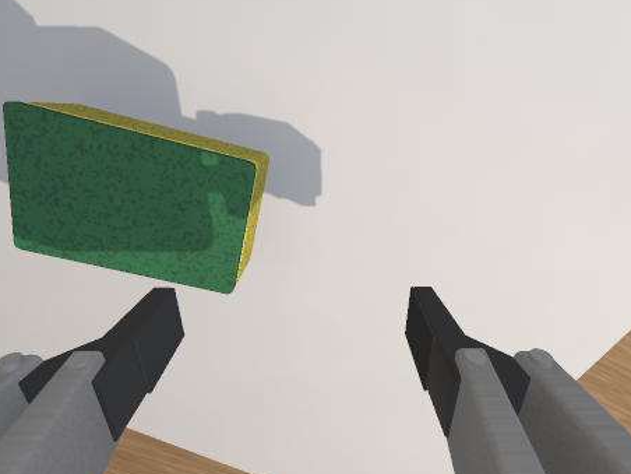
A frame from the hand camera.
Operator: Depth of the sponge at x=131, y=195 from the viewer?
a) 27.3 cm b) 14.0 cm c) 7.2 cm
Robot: b) 14.0 cm
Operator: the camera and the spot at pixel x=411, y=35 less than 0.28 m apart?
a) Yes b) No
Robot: a) Yes
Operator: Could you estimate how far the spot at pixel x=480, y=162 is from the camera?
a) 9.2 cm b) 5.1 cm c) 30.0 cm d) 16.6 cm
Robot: d) 16.6 cm
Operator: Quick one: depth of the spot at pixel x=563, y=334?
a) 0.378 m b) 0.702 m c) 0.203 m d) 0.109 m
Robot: c) 0.203 m
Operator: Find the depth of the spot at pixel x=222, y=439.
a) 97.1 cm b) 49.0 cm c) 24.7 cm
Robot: c) 24.7 cm
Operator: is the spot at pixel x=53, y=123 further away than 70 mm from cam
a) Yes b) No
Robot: a) Yes
